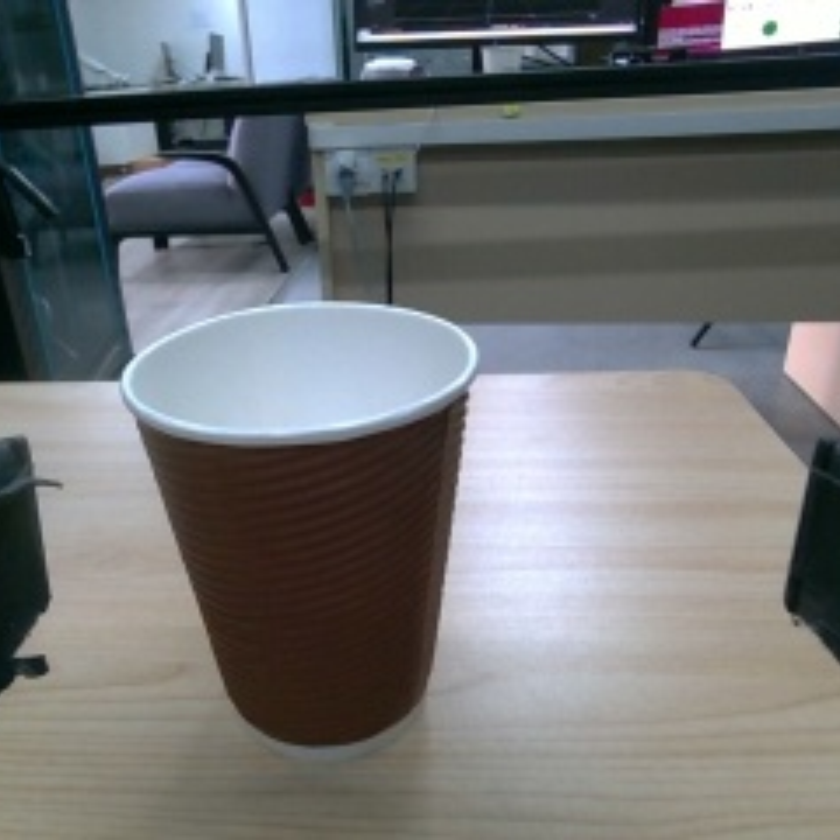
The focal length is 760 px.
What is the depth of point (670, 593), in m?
0.27
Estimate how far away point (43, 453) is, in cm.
39.6
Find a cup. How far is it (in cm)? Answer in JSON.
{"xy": [299, 526], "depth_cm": 16.5}
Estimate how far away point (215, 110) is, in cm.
101.5
